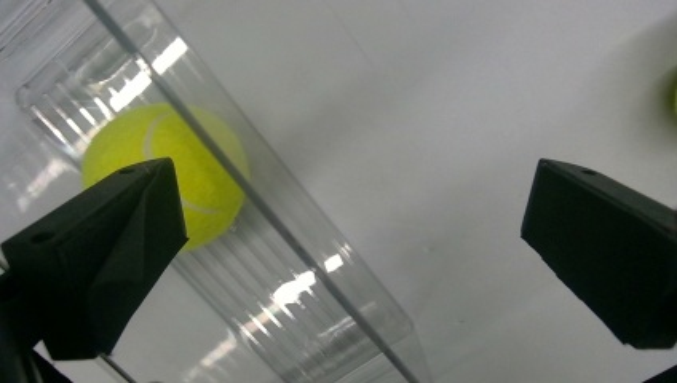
The picture puts the ball located at (198, 171) at a depth of 13.5 cm.
The tray wall located at (320, 288) sits 21.3 cm from the camera.
From the camera, the surface at (462, 61) is more distant than the surface at (149, 232) by 10.5 cm.
Depth-wise, of the surface at (171, 147) and the surface at (527, 86), the nearer is the surface at (171, 147).
